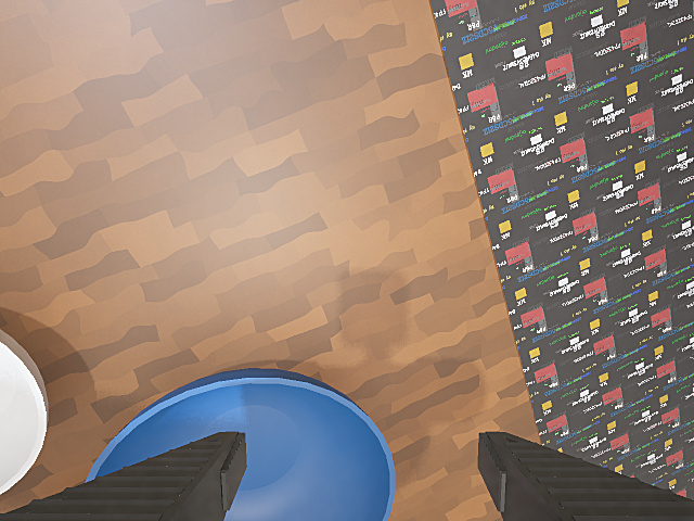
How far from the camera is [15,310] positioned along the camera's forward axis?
0.659 ft

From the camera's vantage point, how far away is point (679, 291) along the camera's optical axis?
1247mm

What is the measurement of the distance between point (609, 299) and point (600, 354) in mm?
181

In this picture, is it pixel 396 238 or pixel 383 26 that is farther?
pixel 396 238

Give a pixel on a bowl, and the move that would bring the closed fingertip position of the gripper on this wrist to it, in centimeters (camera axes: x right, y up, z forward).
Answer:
(284, 445), offset (-4.2, -6.7, 15.2)

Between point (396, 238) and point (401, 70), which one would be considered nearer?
point (401, 70)

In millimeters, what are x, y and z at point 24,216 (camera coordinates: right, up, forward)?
(-148, 20, 190)

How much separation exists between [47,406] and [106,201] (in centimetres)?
9.7

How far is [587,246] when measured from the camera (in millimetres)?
1126

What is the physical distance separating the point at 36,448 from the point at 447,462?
0.795 feet

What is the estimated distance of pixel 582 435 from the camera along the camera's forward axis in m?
1.337

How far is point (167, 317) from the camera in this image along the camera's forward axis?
21.8cm

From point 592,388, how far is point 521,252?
555mm

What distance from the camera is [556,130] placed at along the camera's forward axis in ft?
3.304

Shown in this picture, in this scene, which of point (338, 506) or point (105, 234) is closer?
point (105, 234)

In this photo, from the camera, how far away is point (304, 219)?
21.9 centimetres

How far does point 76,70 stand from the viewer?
7.02 inches

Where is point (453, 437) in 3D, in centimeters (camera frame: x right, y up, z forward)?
(7.4, -12.3, 28.5)
